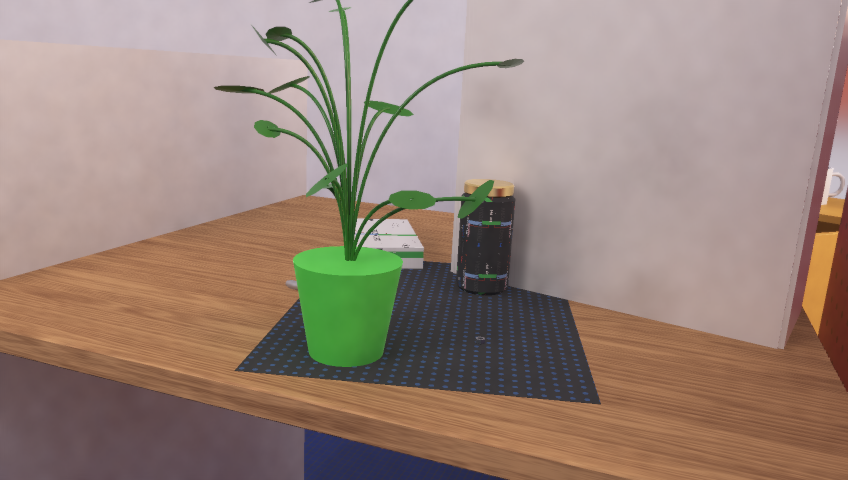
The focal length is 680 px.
[request] Which has the lower depth value, pixel <314, 465> or pixel <404, 295>?
[reply] pixel <404, 295>
[request] Please compute the straight-line distance between pixel <587, 60> and the jar at pixel <486, 240>. (Unit: inches) A rough figure will do. Just the number.
[reply] 10
[request] Can you tell how far the jar at pixel <486, 240> is from the camera? (Unit: inches) A rough figure will do. Just the number.
[reply] 36
